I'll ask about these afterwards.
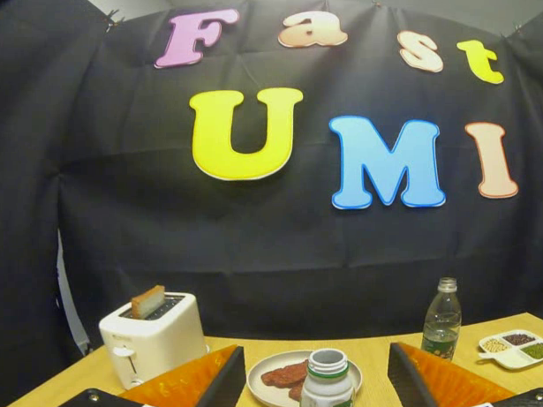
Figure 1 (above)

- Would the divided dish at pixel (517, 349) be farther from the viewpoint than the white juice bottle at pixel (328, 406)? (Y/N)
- Y
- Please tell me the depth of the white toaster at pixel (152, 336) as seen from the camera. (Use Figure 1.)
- 34.0 centimetres
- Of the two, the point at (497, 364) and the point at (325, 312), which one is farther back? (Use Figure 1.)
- the point at (325, 312)
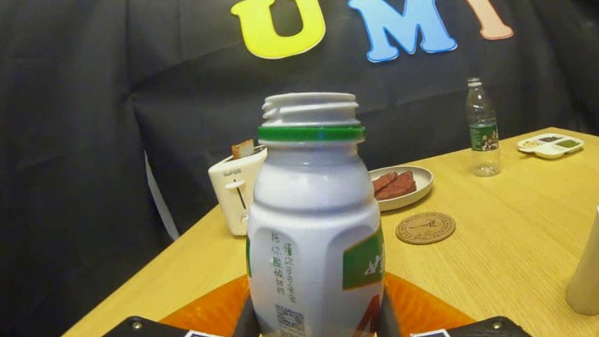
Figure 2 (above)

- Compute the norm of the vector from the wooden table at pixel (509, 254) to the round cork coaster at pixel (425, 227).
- 14.7 centimetres
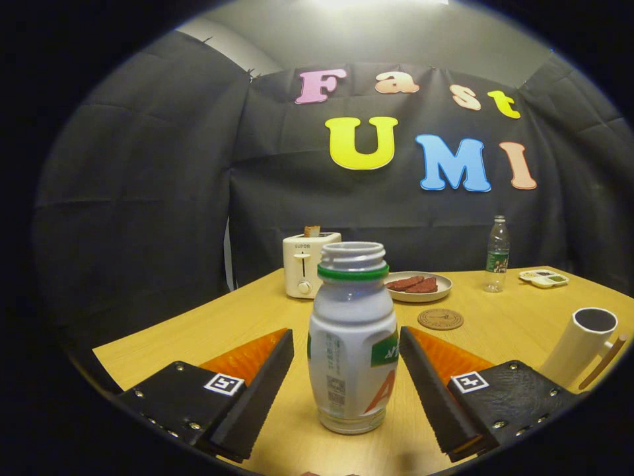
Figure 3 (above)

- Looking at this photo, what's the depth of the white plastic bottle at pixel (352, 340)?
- 10.5 centimetres
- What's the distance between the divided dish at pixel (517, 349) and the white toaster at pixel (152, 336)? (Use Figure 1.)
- 66.9 centimetres
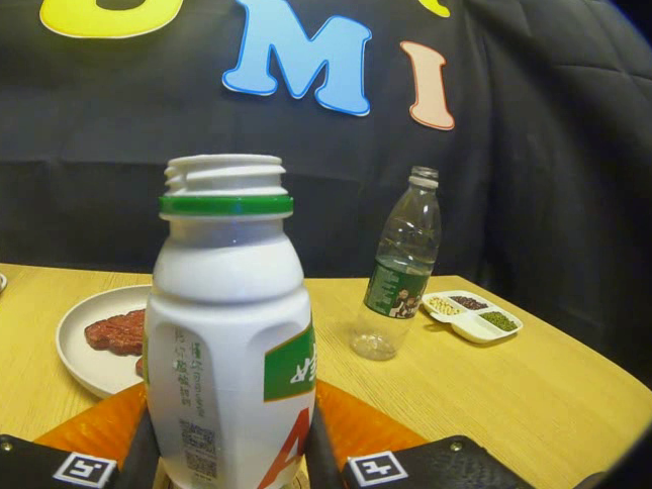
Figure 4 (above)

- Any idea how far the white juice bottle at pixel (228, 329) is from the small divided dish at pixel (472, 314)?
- 49.1 centimetres
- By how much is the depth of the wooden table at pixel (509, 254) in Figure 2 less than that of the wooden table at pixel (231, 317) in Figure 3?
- 16.5 centimetres
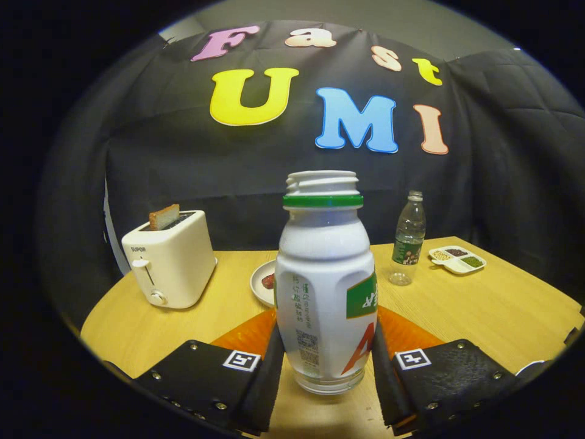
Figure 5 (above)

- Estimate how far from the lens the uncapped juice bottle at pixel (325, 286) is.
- 7.7 centimetres
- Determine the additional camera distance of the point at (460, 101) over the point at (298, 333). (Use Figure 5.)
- 55.2 centimetres
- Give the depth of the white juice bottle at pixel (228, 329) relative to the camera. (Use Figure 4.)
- 7.6 centimetres
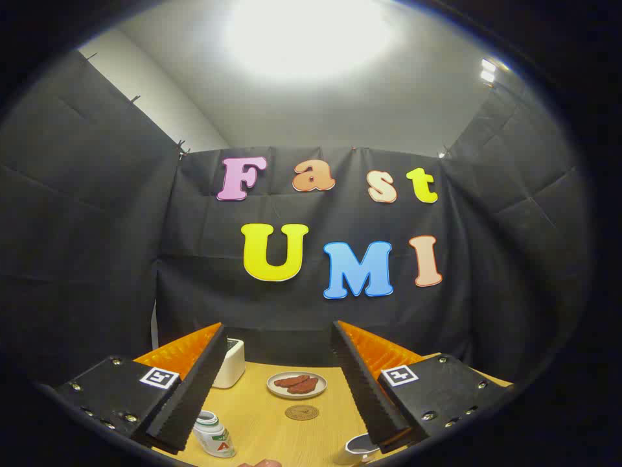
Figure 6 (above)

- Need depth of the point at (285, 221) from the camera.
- 103.8 centimetres
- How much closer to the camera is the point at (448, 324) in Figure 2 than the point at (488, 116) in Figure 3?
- 63.3 centimetres
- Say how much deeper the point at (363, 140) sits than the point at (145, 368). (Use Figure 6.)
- 213.0 centimetres
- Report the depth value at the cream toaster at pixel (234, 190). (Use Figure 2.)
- 45.5 centimetres
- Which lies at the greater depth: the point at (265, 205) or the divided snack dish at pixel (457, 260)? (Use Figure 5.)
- the point at (265, 205)
